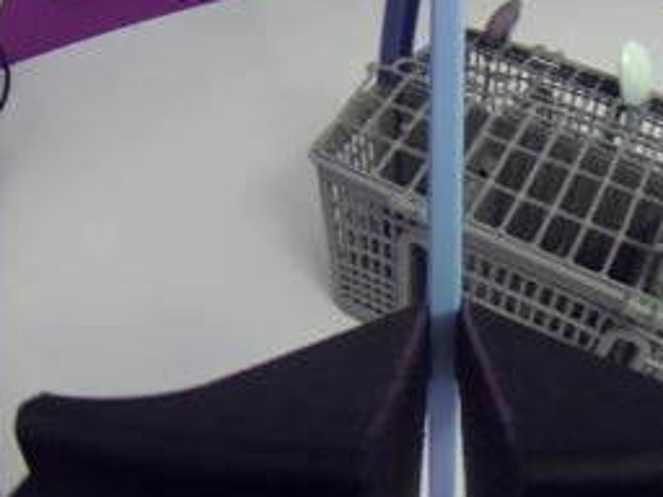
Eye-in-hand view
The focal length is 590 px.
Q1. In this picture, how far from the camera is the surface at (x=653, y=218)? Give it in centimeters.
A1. 21.5 cm

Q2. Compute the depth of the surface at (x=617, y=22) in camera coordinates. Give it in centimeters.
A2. 56.7 cm

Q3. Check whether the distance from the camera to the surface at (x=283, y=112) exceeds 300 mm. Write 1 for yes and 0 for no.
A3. 1

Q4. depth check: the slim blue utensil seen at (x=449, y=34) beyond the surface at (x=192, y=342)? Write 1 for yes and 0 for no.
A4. 0

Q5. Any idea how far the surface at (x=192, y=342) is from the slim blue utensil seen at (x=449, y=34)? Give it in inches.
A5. 11.3 in

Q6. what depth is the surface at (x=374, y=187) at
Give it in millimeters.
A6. 246 mm

